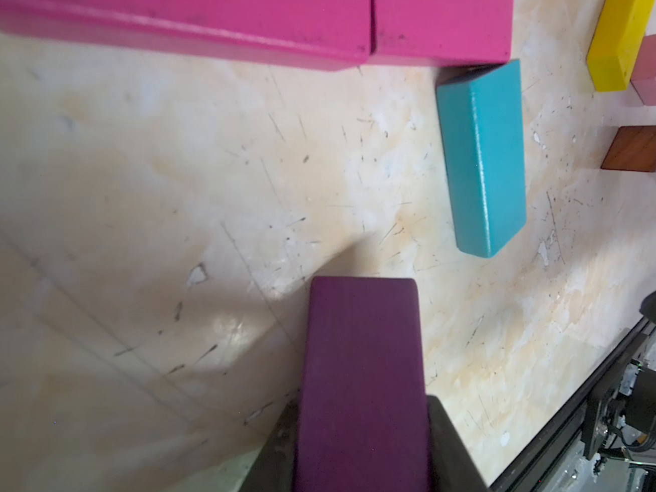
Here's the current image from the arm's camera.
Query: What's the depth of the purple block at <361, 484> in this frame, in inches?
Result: 2.7
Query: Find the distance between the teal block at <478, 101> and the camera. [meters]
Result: 0.104
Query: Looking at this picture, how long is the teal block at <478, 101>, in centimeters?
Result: 6.1
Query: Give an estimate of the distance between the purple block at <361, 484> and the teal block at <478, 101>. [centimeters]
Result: 10.0
